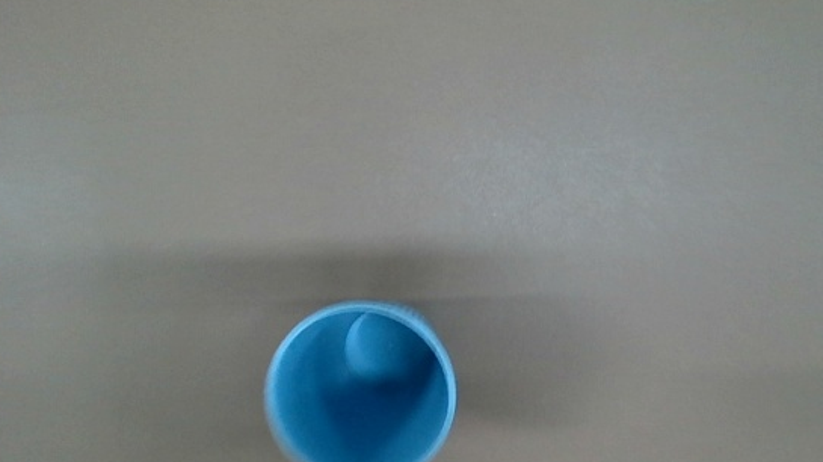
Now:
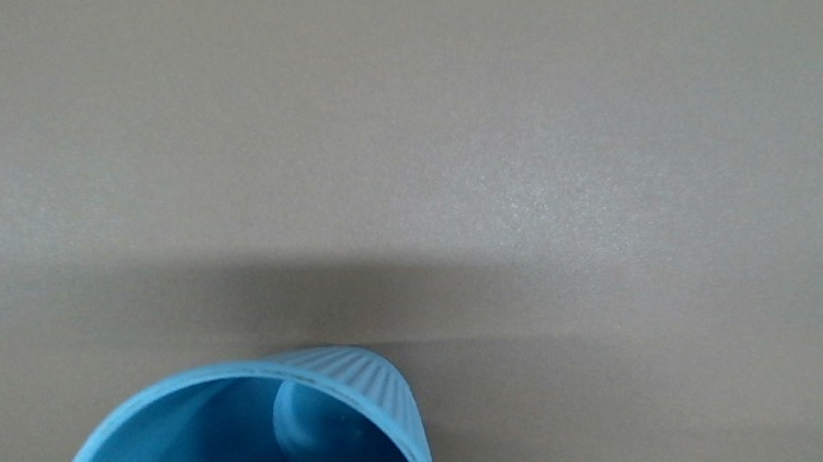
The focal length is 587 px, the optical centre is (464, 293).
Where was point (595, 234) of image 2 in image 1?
[549, 233]
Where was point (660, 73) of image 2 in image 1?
[591, 130]
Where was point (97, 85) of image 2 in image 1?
[238, 137]
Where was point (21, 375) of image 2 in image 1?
[190, 317]
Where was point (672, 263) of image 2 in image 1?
[598, 251]
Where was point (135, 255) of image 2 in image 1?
[260, 244]
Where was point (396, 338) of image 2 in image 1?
[422, 297]
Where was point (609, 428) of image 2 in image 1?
[557, 355]
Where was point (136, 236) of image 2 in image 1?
[261, 231]
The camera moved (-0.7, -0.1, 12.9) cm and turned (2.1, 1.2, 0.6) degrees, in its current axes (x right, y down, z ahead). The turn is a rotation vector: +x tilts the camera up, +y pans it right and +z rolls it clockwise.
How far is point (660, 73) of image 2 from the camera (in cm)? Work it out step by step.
Match in image 1: (591, 130)
Lens distortion: small
Corrected for the turn = (591, 130) rotated by (-2.1, -1.2, -0.6) degrees = (575, 152)
Parallax in x = 575 - 660 = -85 px
Pixels from centre = 575 - 464 = 111 px
Depth = (focal length * move right - pixels from centre * move ahead) / parallax = (587 * (-0.7) - 111 * 12.9) / (-85) = (-410.9 - 1431.9) / (-85) = -1842.8 / (-85) = 21.7 cm
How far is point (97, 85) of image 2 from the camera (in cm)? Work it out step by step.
Match in image 1: (238, 137)
Lens distortion: small
Corrected for the turn = (238, 137) rotated by (-2.1, -1.2, -0.6) degrees = (224, 161)
Parallax in x = 224 - 97 = 127 px
Pixels from centre = 224 - 464 = -240 px
Depth = (focal length * move right - pixels from centre * move ahead) / parallax = (587 * (-0.7) - (-240) * 12.9) / 127 = (-410.9 - (-3096)) / 127 = 2685.1 / 127 = 21.1 cm
